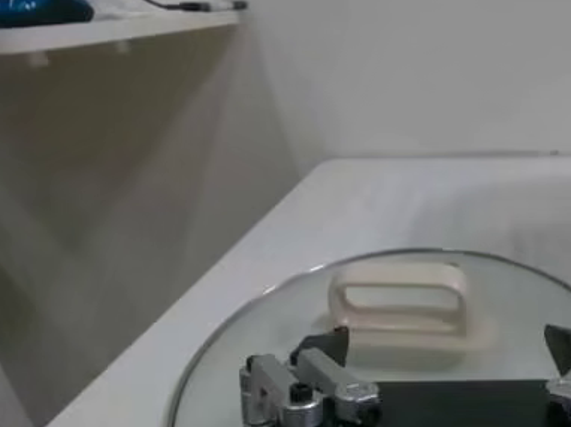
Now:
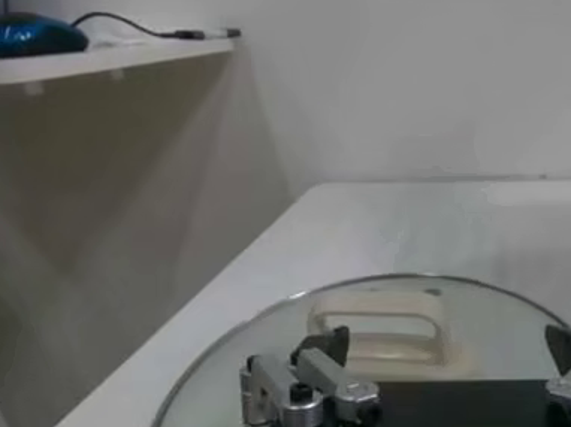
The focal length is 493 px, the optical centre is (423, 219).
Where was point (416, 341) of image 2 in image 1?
[439, 312]
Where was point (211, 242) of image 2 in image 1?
[219, 219]
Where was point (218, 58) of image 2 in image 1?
[224, 31]
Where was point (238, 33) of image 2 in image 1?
[244, 5]
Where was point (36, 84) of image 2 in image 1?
[40, 54]
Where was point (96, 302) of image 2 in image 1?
[104, 280]
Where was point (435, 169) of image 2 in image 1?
[445, 145]
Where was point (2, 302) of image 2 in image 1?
[11, 280]
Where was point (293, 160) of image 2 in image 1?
[301, 136]
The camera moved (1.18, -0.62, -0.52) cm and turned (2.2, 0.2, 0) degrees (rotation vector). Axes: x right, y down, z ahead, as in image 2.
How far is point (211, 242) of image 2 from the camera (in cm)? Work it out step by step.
Same point in image 1: (219, 219)
Lens distortion: small
Without the rotation = (219, 219) rotated by (-2.2, -0.2, 0) degrees = (217, 238)
Shift in x = 217 - 211 = 6 px, too small to triangulate
Depth: about 79.4 cm
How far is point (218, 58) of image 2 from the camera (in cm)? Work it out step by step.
Same point in image 1: (224, 31)
Lens distortion: small
Without the rotation = (224, 31) rotated by (-2.2, -0.2, 0) degrees = (225, 52)
Shift in x = 225 - 218 = 7 px, too small to triangulate
Depth: about 67.5 cm
